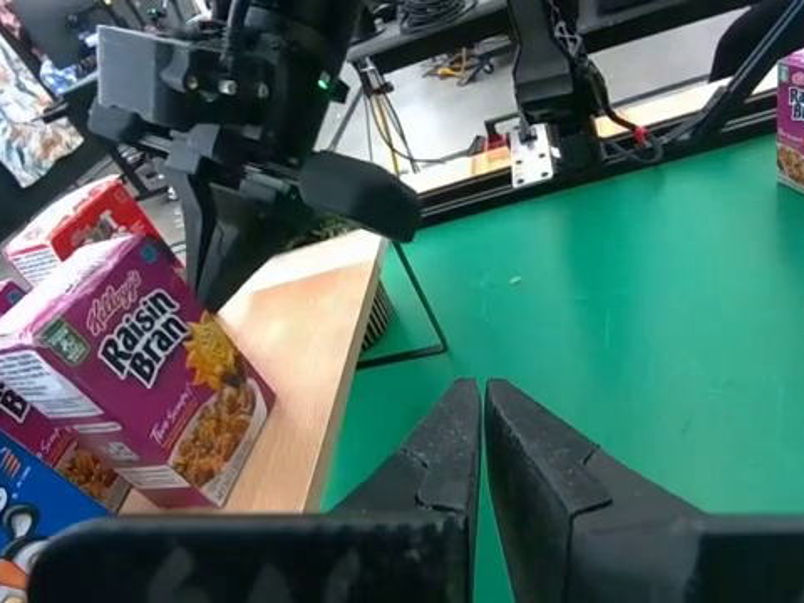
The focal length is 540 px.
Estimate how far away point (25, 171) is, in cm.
435.4
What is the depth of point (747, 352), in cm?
39.7
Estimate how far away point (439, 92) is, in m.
3.423
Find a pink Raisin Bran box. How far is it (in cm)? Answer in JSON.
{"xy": [109, 345], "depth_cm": 22.2}
